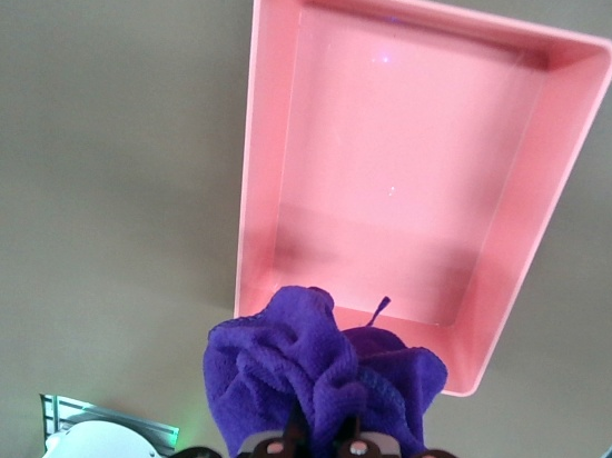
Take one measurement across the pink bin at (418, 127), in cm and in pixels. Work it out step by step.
Physical size ≈ 24.0 cm
Edges: (245, 155), (548, 221)
Size in pixels = √((548 − 245)² + (221 − 155)²) = 310 px
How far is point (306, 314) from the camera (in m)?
0.155
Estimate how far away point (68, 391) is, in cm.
60.2
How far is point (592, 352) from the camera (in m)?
0.510
